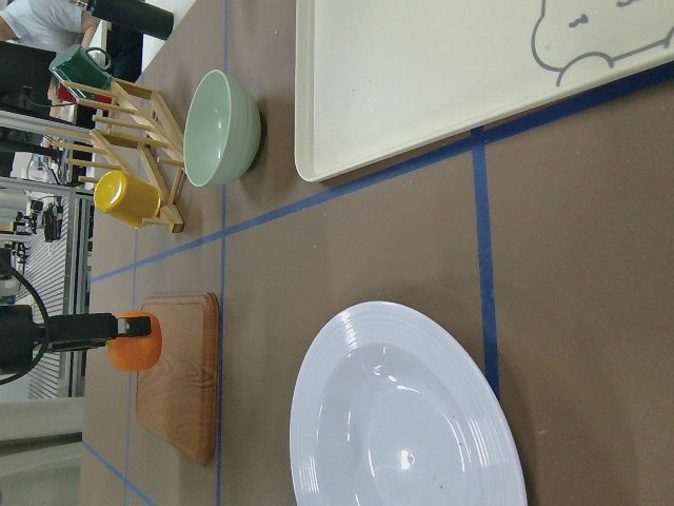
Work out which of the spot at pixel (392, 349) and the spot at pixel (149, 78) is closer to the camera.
The nearer one is the spot at pixel (392, 349).

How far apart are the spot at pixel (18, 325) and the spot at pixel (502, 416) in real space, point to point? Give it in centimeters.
Looks like 46.7 centimetres.

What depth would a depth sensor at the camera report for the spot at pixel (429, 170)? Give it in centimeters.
36.0 centimetres, roughly.

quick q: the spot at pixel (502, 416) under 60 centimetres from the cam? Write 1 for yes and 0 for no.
1

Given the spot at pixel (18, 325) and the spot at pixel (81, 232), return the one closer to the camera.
Pretty sure it's the spot at pixel (18, 325).

